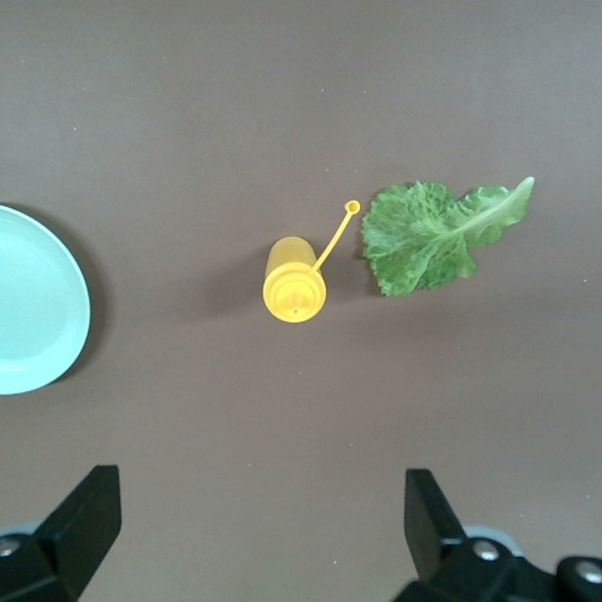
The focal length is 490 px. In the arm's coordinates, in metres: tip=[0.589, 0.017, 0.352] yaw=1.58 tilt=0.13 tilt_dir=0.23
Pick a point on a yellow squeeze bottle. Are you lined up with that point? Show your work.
Yellow squeeze bottle: at (294, 289)
Going straight down, the gripper lands at: (273, 315)
Gap right in the image ≈ 0.016 m
Gap up in the image ≈ 0.021 m
Image right, in the arm's axes = (cos(yaw), sin(yaw)) = (cos(1.58), sin(1.58)) = (-0.009, 1.000)
Image up, in the arm's axes = (-sin(yaw), cos(yaw)) = (-1.000, -0.009)
Move = gap right × image right + gap up × image up = 0.016 × (-0.009, 1.000) + 0.021 × (-1.000, -0.009) = (-0.021, 0.016) m
Target = tip + move = (0.589, 0.017) + (-0.021, 0.016) = (0.568, 0.033) m
Length of the move = √((-0.021)² + 0.016²) = 0.026 m
Lined up (within 0.02 m)? 0.026 ≥ 0.02, so no
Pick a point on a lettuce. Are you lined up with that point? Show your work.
Lettuce: at (419, 232)
Going straight down, the gripper lands at: (273, 315)
Gap right in the image ≈ 0.143 m
Gap up in the image ≈ 0.048 m
Image right, in the arm's axes = (cos(yaw), sin(yaw)) = (cos(1.58), sin(1.58)) = (-0.009, 1.000)
Image up, in the arm's axes = (-sin(yaw), cos(yaw)) = (-1.000, -0.009)
Move = gap right × image right + gap up × image up = 0.143 × (-0.009, 1.000) + 0.048 × (-1.000, -0.009) = (-0.049, 0.143) m
Target = tip + move = (0.589, 0.017) + (-0.049, 0.143) = (0.540, 0.160) m
Length of the move = √((-0.049)² + 0.143²) = 0.151 m
Lined up (within 0.02 m)? 0.151 ≥ 0.02, so no
